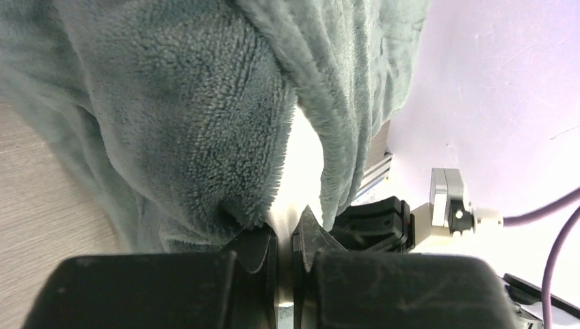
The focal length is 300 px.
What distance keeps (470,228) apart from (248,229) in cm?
21.6

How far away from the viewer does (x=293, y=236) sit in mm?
93

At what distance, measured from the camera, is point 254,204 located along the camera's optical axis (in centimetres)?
9.6

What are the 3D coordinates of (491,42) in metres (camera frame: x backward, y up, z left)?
(-0.578, 0.246, -0.399)

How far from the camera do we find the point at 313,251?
3.05 inches

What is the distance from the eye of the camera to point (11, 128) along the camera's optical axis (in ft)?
0.686

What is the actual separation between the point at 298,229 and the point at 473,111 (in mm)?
687

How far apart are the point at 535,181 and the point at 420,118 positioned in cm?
26.5

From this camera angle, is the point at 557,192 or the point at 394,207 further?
the point at 557,192

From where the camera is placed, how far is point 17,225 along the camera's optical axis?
231 millimetres

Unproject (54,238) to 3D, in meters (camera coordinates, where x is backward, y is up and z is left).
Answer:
(-0.254, -0.062, 0.205)

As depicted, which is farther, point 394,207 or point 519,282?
point 519,282

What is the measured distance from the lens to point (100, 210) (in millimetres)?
275

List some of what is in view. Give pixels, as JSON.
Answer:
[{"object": "pillow", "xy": [302, 161]}]

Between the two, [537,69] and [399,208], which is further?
[537,69]

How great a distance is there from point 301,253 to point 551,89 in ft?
2.278

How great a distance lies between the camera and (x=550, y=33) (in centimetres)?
52.1

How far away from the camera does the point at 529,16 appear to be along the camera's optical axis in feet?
1.741
